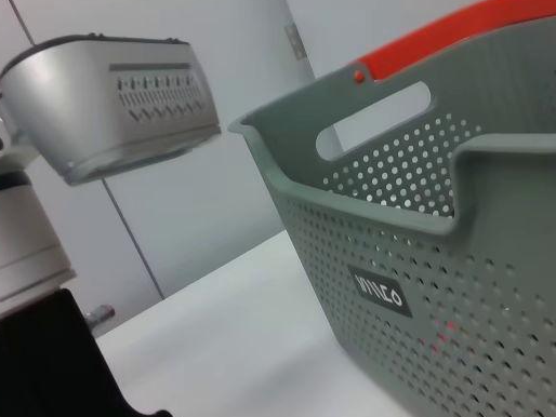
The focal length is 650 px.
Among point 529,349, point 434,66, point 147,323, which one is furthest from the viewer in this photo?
point 147,323

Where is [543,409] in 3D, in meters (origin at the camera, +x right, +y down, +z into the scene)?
(0.107, 0.081, 0.269)

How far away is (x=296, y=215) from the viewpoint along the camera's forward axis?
41.9 centimetres

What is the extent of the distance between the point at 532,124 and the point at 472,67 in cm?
6.9

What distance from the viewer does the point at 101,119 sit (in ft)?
0.917

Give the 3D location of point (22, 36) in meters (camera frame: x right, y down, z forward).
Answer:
(-0.278, -0.188, 0.712)

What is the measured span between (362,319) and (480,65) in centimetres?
25.5

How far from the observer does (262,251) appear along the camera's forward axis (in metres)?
0.791

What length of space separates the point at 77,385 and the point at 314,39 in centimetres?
55.0

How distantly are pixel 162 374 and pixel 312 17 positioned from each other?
421 millimetres

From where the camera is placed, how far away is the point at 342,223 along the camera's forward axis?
348 mm

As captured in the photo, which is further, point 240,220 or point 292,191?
point 240,220

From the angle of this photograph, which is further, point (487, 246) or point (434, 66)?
point (434, 66)

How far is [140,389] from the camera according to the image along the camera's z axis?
0.592m

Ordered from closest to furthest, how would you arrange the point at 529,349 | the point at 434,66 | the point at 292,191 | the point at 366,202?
the point at 529,349 → the point at 366,202 → the point at 292,191 → the point at 434,66

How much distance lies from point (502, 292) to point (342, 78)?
29.4 cm

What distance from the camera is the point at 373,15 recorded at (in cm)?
65.9

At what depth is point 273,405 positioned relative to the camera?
0.486m

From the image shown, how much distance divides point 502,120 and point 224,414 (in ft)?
1.078

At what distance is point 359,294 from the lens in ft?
1.253

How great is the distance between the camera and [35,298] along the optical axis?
0.975 feet

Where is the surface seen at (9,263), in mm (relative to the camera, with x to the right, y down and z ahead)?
(-121, 24, 294)

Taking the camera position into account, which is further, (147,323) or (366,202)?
(147,323)
